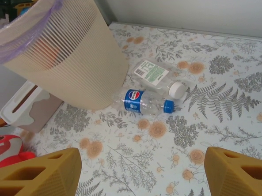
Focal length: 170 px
Horizontally, the bin at (67, 62) is offset from the gripper to the left.
The straight-line distance between the gripper tips and the blue-labelled bottle at (143, 102) is 12.2 inches.
Measured along the approach axis, the fingertips are short of the bin at (67, 62) by 11.4 inches.
